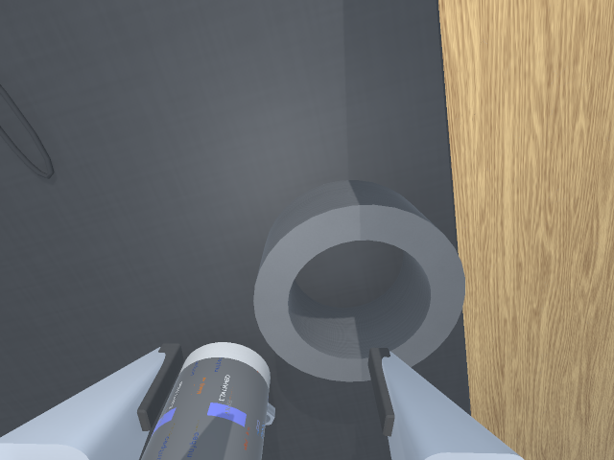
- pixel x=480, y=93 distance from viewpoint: 90.0 cm.
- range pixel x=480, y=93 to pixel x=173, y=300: 101.2 cm.
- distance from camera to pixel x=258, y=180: 18.6 cm.
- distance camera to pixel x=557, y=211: 104.7 cm.
